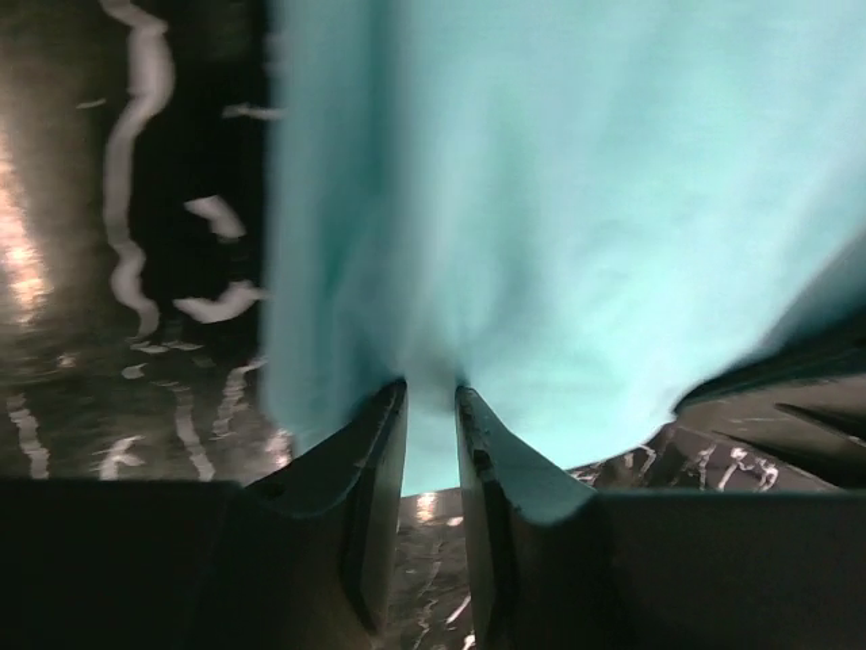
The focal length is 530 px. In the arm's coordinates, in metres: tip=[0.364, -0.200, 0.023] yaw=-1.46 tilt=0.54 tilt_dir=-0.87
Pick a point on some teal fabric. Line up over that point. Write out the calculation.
Teal fabric: at (566, 206)
Where the gripper would land: (426, 395)
Error right in the picture ≈ 0.036 m
Error up in the picture ≈ 0.052 m
Picture right, in the arm's axes = (cos(yaw), sin(yaw)) = (cos(-1.46), sin(-1.46)) = (0.111, -0.994)
Picture up, in the arm's axes = (-sin(yaw), cos(yaw)) = (0.994, 0.111)
Move = error right × picture right + error up × picture up = 0.036 × (0.111, -0.994) + 0.052 × (0.994, 0.111) = (0.056, -0.030) m
New position = tip + move = (0.364, -0.200) + (0.056, -0.030) = (0.420, -0.230) m
Distance to move = √(0.056² + (-0.030)²) = 0.064 m
Already lined up (within 0.02 m)? 0.064 ≥ 0.02, so no
